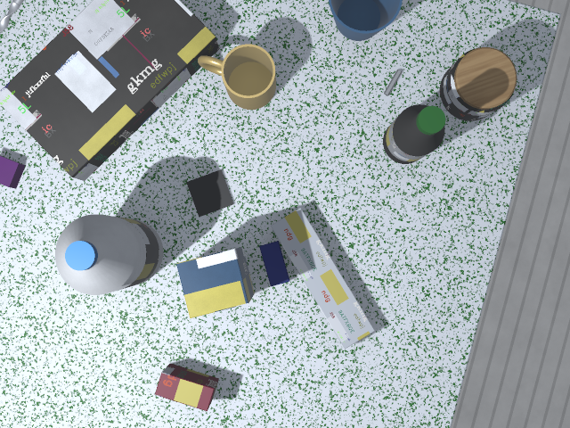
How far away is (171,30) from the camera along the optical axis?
1194 mm

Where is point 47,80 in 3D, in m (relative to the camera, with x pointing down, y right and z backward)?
(-0.167, -0.298, -1.192)

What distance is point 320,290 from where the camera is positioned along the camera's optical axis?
1222 mm

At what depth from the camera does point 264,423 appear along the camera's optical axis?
4.126ft

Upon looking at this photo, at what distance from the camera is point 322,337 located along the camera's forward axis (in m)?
1.261

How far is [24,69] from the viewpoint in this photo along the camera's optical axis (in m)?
1.193

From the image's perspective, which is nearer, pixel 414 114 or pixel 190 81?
pixel 414 114

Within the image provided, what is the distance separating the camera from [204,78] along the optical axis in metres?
1.271

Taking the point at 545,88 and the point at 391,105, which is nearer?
the point at 391,105

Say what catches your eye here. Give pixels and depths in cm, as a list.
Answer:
- mug (245, 75): 126.7 cm

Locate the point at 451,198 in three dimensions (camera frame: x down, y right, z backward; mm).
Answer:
(-21, 222, -1266)

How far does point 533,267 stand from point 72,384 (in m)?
1.267

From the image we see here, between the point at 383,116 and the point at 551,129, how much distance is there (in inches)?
41.37

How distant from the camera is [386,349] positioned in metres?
1.260

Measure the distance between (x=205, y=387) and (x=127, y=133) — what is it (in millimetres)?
344

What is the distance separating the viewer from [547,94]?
7.221ft

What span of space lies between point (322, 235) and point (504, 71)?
0.315m

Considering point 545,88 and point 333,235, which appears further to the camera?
point 545,88
